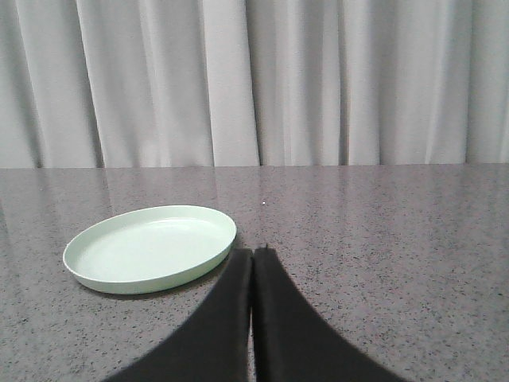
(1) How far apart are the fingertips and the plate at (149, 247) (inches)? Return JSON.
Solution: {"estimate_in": 14.2}
